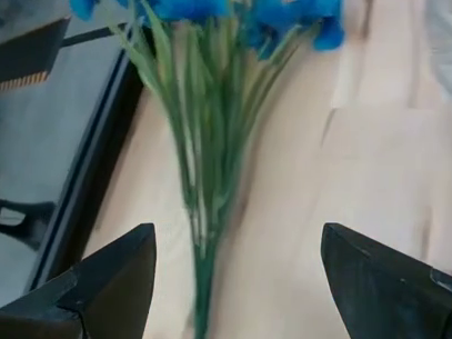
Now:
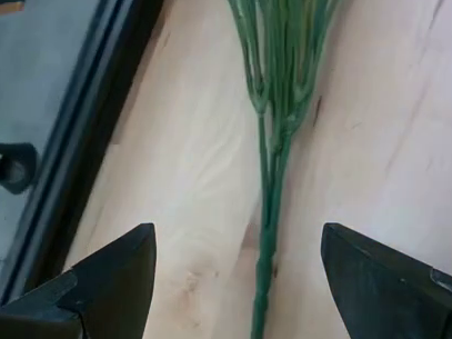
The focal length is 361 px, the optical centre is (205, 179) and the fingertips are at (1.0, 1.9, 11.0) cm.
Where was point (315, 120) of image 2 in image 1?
[242, 216]
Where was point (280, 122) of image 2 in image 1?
[207, 225]
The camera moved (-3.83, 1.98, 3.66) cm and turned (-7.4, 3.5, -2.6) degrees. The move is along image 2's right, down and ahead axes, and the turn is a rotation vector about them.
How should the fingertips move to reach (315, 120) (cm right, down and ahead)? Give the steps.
Match in image 1: (242, 216)
Lens distortion: small
Without the rotation = (242, 216) rotated by (7.4, -3.5, 2.6) degrees = (219, 170)
Shift in x = 219 - 315 = -96 px
Pixels from centre = 219 - 205 = 14 px
Depth = (focal length * move right - pixels from centre * move ahead) / shift = (361 * (-3.83) - 14 * 3.66) / (-96) = (-1382.63 - 51.24) / (-96) = -1433.87 / (-96) = 14.9 cm
Right of the camera = (x - centre x) * depth / focal length = (315 - 205) * 14.9 / 361 = 4.5 cm
Down from the camera = (y - centre y) * depth / focal length = (120 - 179) * 14.9 / 361 = -2.4 cm
From the fingertips = (right, down, depth) - fingertips = (4.5, -2.4, 14.9) - (1.0, 1.9, 11.0) = (3.5, -4.3, 3.9) cm
Between the fingers? no
